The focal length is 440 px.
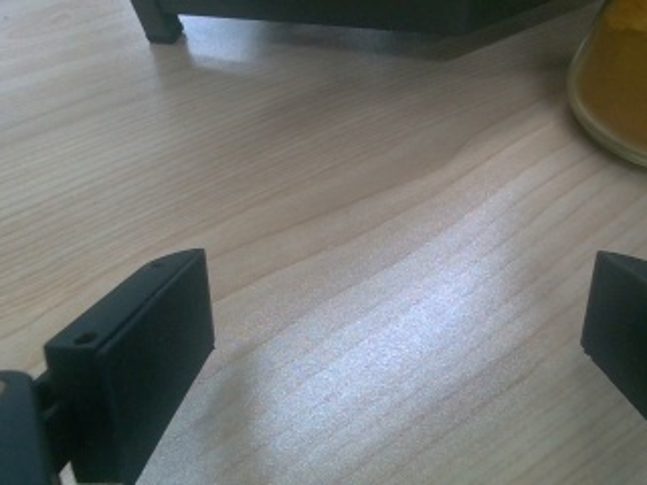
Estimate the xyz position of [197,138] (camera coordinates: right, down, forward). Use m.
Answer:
(-0.054, -0.045, 0.193)

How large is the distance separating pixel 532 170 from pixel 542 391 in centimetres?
8.6

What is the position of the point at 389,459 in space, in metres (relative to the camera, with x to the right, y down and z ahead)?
(0.017, 0.056, 0.113)

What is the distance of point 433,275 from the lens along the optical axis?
0.142 meters

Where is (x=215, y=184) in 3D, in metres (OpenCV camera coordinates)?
(-0.042, -0.023, 0.176)

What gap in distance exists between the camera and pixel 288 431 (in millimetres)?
120

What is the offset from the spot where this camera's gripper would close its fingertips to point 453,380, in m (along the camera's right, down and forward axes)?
(0.018, 0.032, 0.010)

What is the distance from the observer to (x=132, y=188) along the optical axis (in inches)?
7.05

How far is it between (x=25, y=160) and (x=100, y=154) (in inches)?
1.32

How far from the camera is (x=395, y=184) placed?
166 mm

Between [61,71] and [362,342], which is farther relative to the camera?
[61,71]

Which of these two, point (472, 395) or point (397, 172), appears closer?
point (472, 395)

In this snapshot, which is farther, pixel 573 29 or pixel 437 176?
pixel 573 29

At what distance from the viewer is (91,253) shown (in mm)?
162

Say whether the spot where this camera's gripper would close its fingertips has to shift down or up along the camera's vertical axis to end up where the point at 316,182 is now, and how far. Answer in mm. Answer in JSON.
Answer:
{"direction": "up", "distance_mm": 31}

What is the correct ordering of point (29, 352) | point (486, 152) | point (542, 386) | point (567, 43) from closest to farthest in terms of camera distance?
point (542, 386), point (29, 352), point (486, 152), point (567, 43)

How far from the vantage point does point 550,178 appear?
162mm

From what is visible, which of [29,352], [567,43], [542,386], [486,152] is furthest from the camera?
[567,43]

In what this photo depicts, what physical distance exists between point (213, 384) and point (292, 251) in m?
0.049

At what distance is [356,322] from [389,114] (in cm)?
10.0

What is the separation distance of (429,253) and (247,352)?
67mm

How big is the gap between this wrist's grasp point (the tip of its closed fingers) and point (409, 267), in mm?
34

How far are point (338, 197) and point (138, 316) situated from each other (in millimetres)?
102

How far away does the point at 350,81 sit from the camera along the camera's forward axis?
208mm

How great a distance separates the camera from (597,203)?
15.3 centimetres

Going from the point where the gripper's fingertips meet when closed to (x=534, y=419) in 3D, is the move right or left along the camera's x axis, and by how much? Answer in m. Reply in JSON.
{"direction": "right", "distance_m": 0.038}

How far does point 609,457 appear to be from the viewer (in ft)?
0.356
